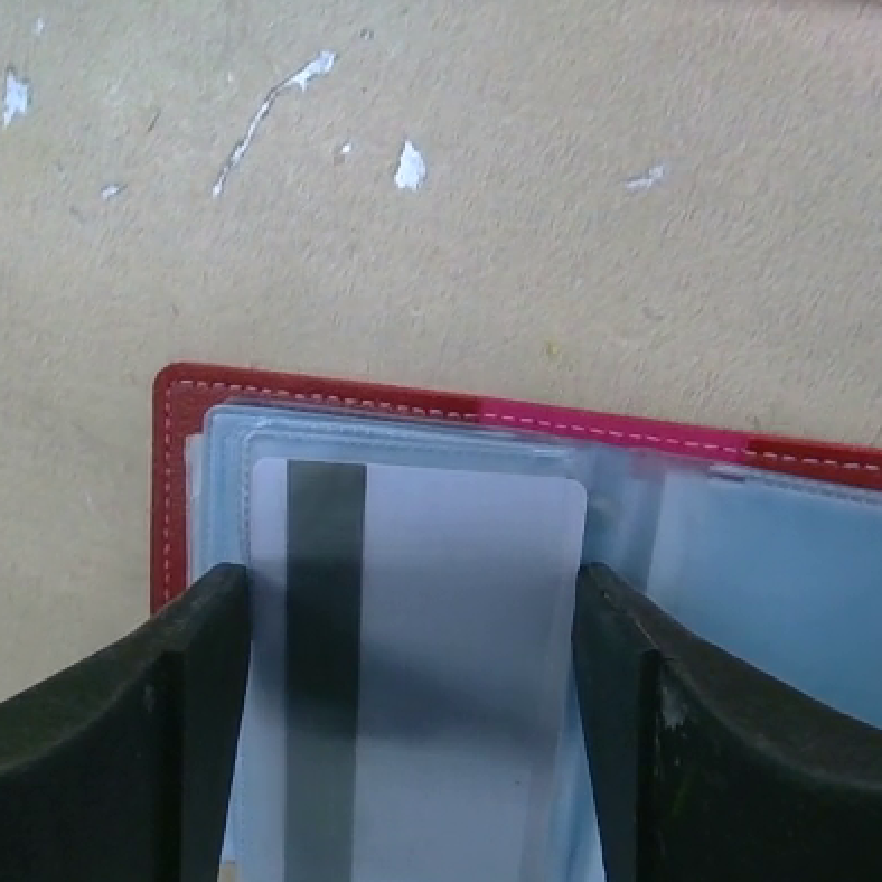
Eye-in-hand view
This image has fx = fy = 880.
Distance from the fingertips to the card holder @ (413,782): 4cm.
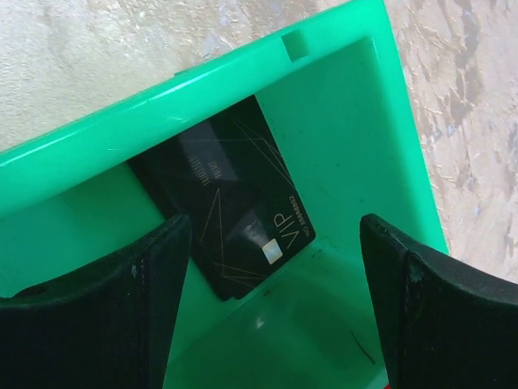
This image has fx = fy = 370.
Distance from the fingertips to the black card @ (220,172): 3cm.
